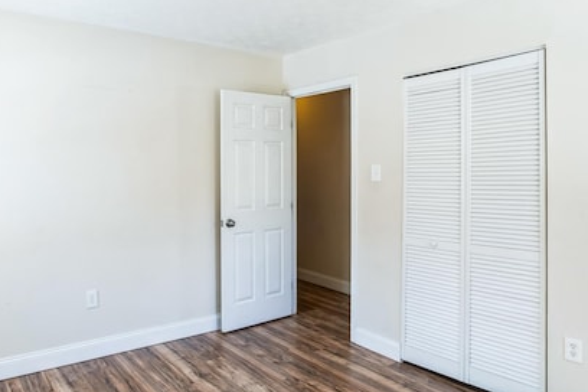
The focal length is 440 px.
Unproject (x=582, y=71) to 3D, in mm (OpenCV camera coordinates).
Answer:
(1445, -636, 2419)

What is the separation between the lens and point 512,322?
2.73 metres

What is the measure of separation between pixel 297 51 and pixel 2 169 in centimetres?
256

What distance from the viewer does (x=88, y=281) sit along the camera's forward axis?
306 centimetres

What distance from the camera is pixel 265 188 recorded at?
3.93m

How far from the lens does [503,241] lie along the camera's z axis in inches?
108

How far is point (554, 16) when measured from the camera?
2498 millimetres

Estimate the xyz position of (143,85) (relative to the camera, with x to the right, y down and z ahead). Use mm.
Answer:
(-1163, -848, 3274)

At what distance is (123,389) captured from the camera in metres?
2.68

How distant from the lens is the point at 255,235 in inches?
152

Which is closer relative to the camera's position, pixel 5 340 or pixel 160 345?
pixel 5 340

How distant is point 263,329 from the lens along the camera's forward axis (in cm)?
383

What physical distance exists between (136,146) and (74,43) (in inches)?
32.7

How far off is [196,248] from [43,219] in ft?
4.05

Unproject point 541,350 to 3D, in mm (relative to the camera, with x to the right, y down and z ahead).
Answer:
(1324, 838, 2614)

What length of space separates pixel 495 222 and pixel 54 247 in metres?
2.83

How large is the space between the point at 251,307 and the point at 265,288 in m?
0.21

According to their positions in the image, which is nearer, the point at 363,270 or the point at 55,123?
the point at 55,123

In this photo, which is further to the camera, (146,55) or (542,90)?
(146,55)

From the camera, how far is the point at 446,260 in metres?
3.03

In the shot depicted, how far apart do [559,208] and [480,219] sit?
44cm
